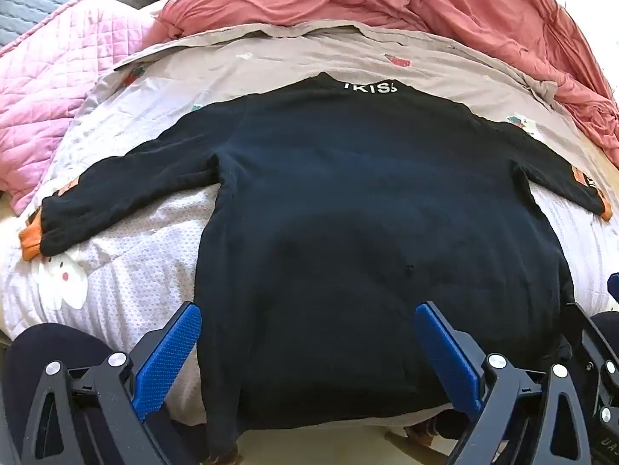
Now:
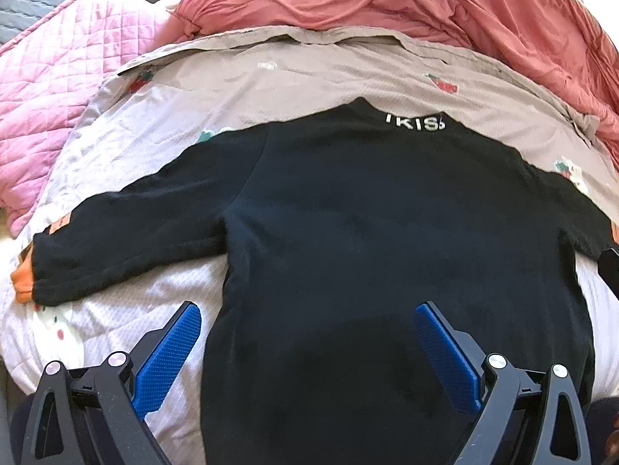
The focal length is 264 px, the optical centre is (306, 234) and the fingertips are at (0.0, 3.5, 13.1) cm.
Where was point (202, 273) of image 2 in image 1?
[198, 196]
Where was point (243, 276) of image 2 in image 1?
[231, 186]
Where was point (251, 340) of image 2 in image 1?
[240, 233]
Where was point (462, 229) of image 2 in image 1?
[414, 159]
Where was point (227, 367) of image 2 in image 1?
[219, 253]
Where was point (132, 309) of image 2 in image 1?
[136, 236]
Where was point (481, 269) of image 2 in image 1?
[435, 188]
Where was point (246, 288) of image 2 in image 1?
[234, 195]
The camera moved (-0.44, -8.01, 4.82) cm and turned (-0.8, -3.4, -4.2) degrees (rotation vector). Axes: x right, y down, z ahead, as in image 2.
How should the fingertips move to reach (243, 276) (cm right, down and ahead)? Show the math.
Same point in image 1: (231, 186)
Lens distortion: small
Without the rotation = (231, 186) rotated by (0.8, 3.4, 4.2) degrees = (251, 178)
Disparity in y = 178 - 276 = -98 px
Pixels from centre = 178 - 234 = -56 px
Depth = (focal length * move down - pixels from centre * move ahead) / disparity = (264 * (-8.01) - (-56) * 4.82) / (-98) = (-2114.64 - (-269.92)) / (-98) = -1844.72 / (-98) = 18.8 cm
Right of the camera ~ -4.6 cm
Down from the camera ~ 3.1 cm
Offset = (right, down, depth) - fingertips = (-4.6, 3.1, 18.8) - (0.0, 3.5, 13.1) = (-4.6, -0.4, 5.7) cm
Between the fingers? no
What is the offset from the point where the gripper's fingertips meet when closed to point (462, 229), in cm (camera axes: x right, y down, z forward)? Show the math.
Same point in image 1: (414, 159)
Lens distortion: too large to triangulate
Depth ~ 22.6 cm
Right of the camera ~ 15.3 cm
Down from the camera ~ -0.4 cm
Offset = (right, down, depth) - fingertips = (15.3, -0.4, 22.6) - (0.0, 3.5, 13.1) = (15.3, -3.9, 9.5) cm
Between the fingers? no
